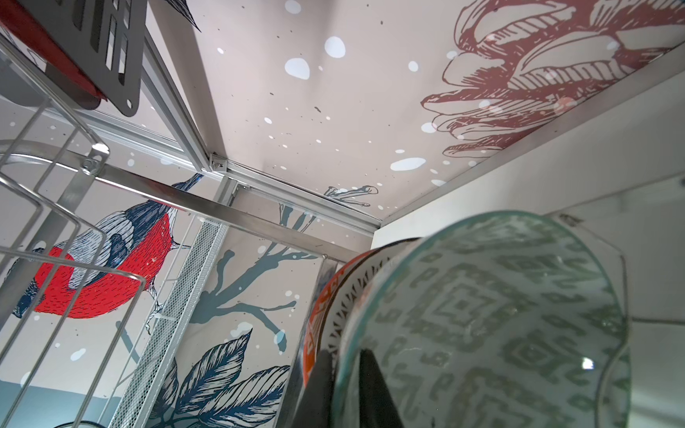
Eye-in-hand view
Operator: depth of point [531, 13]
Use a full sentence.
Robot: Point [531, 13] is at a depth of 191 millimeters.
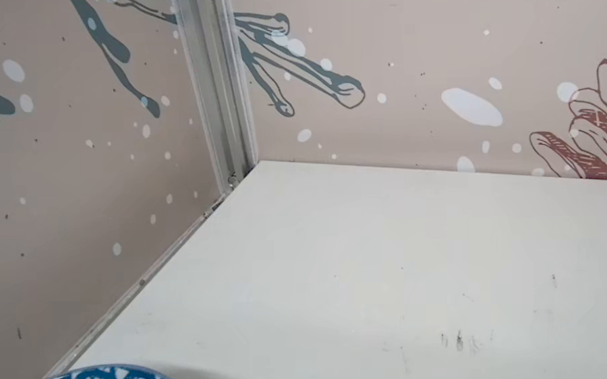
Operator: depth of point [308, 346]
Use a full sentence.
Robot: Point [308, 346] is at a depth of 283 millimeters.
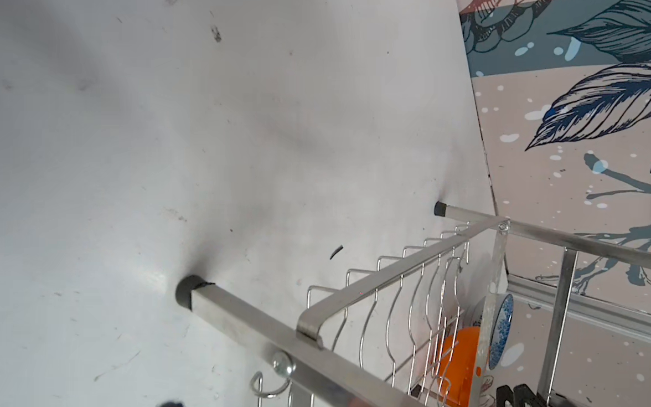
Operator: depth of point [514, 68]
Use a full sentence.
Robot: Point [514, 68] is at a depth of 457 millimeters.
